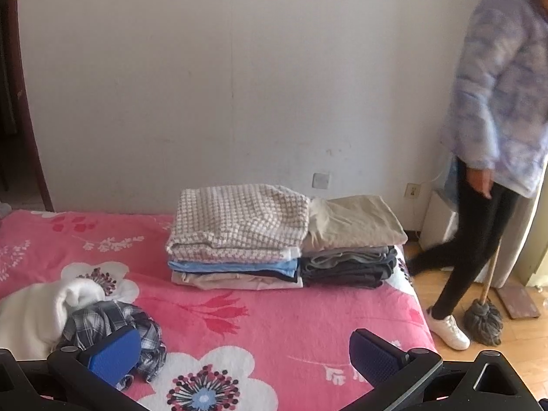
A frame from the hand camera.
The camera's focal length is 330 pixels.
Question: Measuring x from the photo's centre, increasing to the left, is the plaid shirt at pixel column 92, row 324's horizontal error negative or positive?
Answer: Positive.

Question: Is it true that the part of the plaid shirt at pixel column 92, row 324 is anywhere but the left half of the image?
Answer: No.

